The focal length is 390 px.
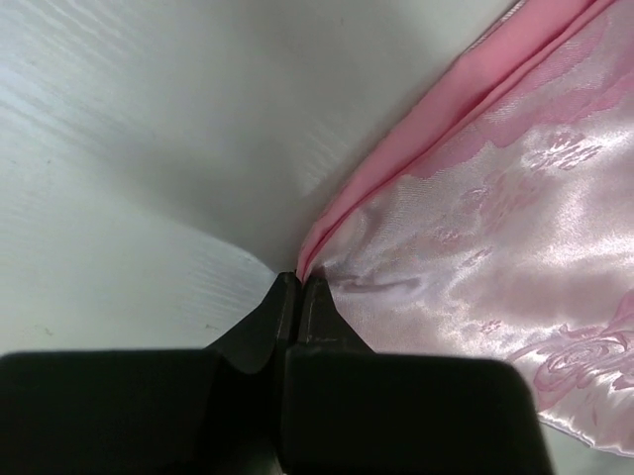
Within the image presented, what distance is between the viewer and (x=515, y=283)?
18.9 centimetres

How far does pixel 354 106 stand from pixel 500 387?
0.10 m

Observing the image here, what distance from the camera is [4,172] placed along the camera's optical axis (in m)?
0.10

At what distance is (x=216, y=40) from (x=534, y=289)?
184 mm

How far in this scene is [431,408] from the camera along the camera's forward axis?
0.103ft

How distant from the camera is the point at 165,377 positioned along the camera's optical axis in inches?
1.32

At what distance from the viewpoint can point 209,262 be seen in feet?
0.46

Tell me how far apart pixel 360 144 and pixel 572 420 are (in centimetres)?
32.4

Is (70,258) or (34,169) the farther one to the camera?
(70,258)

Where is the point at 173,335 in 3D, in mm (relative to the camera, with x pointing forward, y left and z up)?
(159, 59, -39)

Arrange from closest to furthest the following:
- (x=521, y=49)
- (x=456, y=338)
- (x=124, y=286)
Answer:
(x=521, y=49)
(x=124, y=286)
(x=456, y=338)

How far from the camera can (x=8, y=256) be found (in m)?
0.12

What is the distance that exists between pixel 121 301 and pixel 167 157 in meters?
0.06

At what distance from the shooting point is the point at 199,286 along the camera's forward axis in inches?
5.70

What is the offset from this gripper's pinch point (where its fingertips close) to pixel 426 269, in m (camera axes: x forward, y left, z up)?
(0.013, -0.052, 0.005)

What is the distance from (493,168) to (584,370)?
0.21m

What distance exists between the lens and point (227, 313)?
15.6cm

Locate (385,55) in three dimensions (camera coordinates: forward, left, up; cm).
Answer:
(10.5, -1.9, 5.0)

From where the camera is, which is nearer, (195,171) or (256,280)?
(195,171)

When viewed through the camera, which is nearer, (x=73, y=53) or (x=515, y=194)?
(x=73, y=53)

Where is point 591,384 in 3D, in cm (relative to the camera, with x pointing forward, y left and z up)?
(28.4, -20.3, -10.6)

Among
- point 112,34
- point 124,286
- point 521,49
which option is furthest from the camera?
point 124,286

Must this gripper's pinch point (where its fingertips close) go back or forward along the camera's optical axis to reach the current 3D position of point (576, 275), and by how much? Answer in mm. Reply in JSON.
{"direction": "forward", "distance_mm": 48}

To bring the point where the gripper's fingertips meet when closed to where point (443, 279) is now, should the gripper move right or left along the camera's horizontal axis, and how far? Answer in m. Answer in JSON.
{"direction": "right", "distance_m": 0.061}

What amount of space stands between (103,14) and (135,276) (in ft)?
0.27

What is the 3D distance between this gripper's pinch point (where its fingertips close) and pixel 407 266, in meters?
0.04

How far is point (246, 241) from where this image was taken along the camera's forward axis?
0.447 ft
